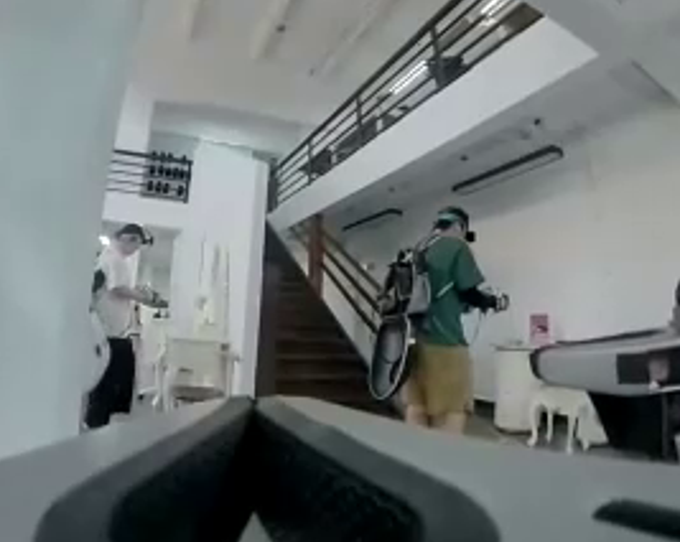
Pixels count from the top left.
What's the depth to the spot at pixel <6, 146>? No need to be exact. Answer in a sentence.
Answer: The spot at pixel <6, 146> lies at roughly 36 centimetres from the camera.
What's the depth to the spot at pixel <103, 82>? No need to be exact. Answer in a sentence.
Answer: The spot at pixel <103, 82> lies at roughly 43 centimetres from the camera.
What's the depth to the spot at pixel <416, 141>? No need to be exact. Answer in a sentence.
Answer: The spot at pixel <416, 141> lies at roughly 341 centimetres from the camera.
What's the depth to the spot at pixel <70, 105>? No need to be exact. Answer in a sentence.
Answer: The spot at pixel <70, 105> lies at roughly 40 centimetres from the camera.
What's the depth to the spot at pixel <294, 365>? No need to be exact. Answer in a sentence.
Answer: The spot at pixel <294, 365> lies at roughly 349 centimetres from the camera.
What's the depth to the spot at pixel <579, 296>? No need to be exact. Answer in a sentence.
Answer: The spot at pixel <579, 296> lies at roughly 327 centimetres from the camera.
